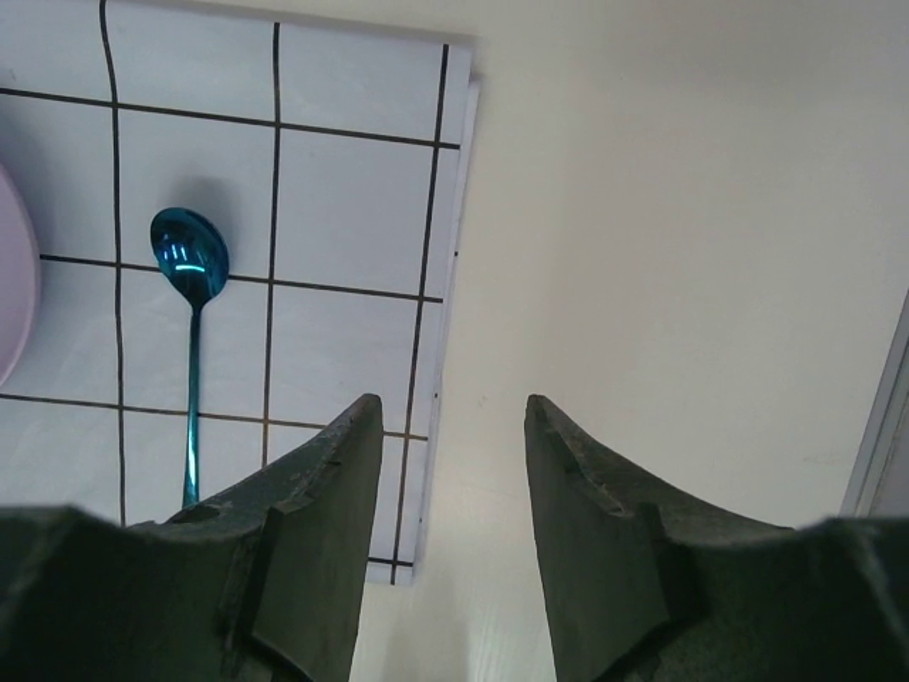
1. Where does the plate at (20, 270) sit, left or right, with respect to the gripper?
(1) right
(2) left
(2) left
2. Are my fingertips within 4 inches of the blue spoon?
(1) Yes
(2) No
(2) No
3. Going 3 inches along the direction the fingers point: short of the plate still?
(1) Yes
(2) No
(1) Yes
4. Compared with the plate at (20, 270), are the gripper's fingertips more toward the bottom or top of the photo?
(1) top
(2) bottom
(2) bottom
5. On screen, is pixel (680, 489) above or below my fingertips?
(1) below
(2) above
(1) below
